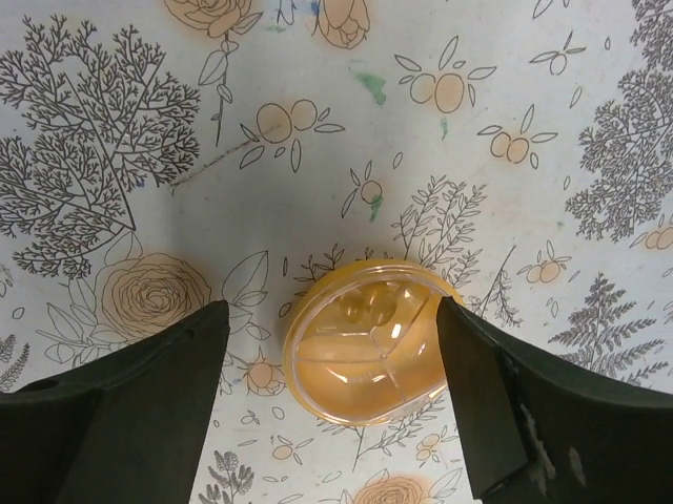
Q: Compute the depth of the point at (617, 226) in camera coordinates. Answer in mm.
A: 180 mm
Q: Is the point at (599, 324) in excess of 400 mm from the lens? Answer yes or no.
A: no
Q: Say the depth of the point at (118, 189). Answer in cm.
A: 13.3 cm
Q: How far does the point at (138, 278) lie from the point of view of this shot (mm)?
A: 147 mm
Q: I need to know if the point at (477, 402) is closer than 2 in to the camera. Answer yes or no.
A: no
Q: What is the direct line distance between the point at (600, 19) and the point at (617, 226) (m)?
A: 0.085 m
